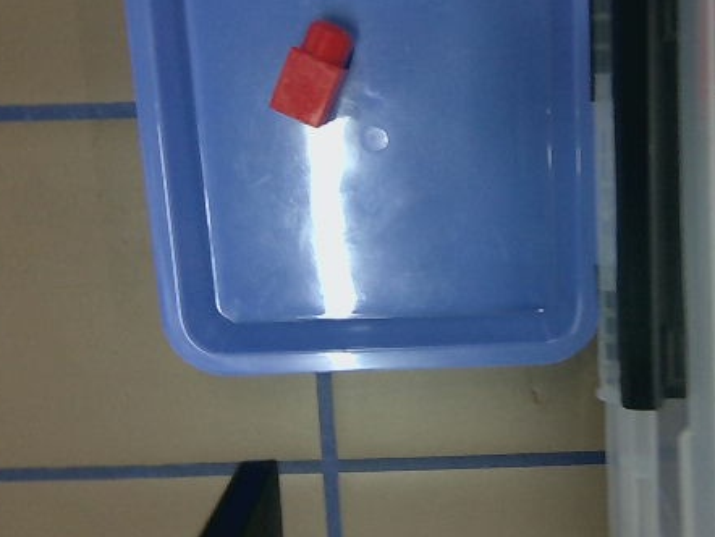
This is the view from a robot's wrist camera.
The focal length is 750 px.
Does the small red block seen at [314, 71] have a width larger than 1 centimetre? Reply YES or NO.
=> YES
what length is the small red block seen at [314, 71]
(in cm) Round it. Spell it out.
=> six centimetres
